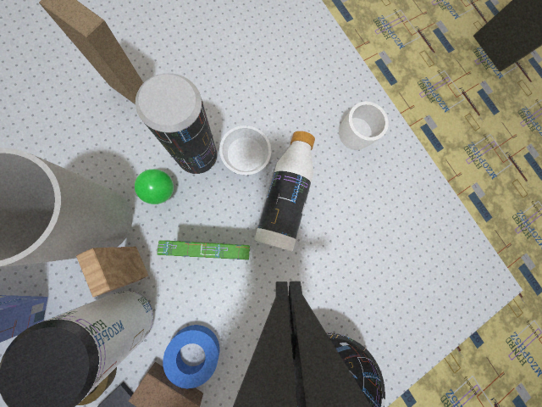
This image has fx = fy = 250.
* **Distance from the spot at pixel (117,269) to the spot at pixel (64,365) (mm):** 83 millimeters
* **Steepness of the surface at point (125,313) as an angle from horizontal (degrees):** 90 deg
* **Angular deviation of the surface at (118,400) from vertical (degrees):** 90 deg
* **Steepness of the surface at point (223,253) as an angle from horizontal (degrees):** 1 deg
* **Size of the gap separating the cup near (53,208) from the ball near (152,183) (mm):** 19 millimeters
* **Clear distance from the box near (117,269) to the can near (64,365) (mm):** 11 millimeters
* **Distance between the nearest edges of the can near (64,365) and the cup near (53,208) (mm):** 46 millimeters
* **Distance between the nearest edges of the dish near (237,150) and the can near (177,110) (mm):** 4 millimeters
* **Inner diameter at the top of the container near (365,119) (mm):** 45 millimeters
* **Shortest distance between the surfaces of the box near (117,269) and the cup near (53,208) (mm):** 8 millimeters
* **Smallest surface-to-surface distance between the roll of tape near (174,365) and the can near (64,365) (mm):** 27 millimeters
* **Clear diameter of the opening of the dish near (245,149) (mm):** 60 millimeters
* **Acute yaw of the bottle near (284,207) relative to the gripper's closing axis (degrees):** 73 deg
